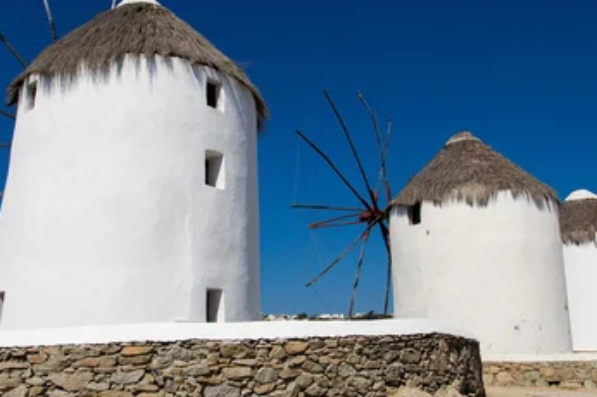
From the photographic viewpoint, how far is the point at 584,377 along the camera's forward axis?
15761 millimetres

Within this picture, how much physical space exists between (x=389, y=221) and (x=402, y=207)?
2.67 ft

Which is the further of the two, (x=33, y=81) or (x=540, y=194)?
(x=540, y=194)

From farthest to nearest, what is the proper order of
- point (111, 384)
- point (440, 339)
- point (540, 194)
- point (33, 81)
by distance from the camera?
point (540, 194)
point (33, 81)
point (440, 339)
point (111, 384)

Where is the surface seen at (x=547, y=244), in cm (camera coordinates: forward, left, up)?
(1789, -690, -127)

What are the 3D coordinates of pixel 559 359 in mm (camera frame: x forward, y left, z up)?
(15747, -6370, -3946)

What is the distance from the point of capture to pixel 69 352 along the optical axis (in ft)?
24.0

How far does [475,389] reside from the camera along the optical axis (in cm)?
1096

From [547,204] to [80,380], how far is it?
48.5 feet

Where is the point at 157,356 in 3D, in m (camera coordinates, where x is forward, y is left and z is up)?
(7.42, 1.68, -1.88)

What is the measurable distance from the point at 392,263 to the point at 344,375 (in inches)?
450

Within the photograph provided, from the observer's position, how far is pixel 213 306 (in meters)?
10.9

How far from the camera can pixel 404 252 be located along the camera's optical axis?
18.9 m

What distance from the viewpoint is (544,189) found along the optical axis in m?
18.4

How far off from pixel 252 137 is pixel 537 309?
9.50 m

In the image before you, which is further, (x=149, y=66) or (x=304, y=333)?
(x=149, y=66)

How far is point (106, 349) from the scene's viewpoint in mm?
7358

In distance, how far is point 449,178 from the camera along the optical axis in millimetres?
18289

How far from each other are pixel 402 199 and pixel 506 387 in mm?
6135

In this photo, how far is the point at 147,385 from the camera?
731 centimetres

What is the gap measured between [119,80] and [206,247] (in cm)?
333

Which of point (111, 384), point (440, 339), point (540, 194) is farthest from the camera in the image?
point (540, 194)

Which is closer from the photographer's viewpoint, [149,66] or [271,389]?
[271,389]
